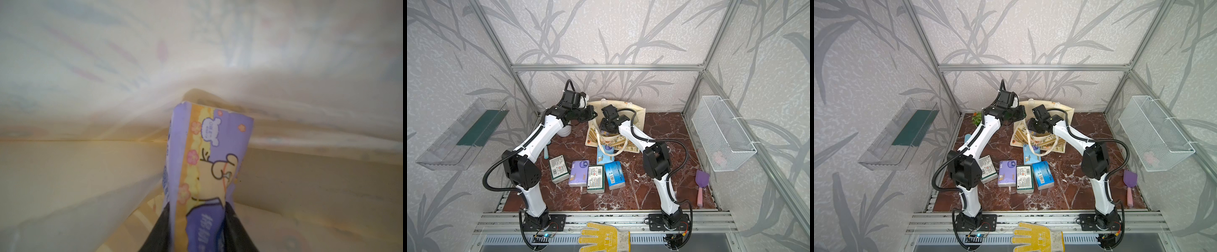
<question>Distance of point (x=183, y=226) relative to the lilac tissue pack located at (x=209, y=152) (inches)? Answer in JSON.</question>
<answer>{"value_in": 1.3}</answer>
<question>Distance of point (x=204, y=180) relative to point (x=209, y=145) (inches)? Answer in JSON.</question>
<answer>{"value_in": 0.6}</answer>
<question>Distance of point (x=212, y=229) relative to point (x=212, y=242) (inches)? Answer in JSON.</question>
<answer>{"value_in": 0.2}</answer>
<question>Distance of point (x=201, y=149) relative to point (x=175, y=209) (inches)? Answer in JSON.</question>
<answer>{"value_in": 1.1}</answer>
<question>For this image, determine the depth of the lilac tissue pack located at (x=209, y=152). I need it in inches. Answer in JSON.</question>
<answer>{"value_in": 2.7}</answer>
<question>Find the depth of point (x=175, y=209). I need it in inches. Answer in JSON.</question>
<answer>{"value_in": 2.5}</answer>
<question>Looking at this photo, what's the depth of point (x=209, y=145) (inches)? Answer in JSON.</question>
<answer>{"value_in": 2.7}</answer>
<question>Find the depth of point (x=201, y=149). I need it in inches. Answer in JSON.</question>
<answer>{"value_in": 2.6}</answer>
